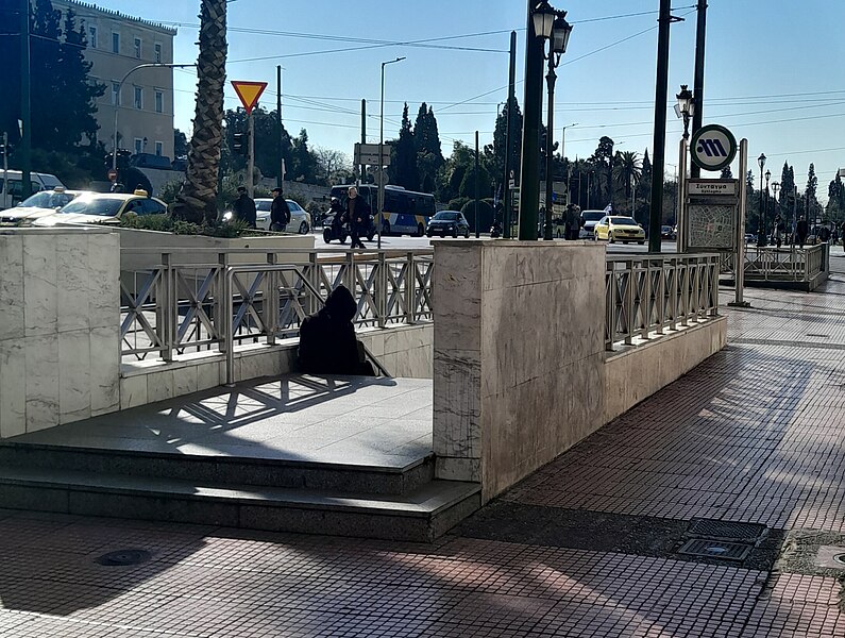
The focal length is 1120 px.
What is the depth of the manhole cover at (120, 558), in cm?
587.9
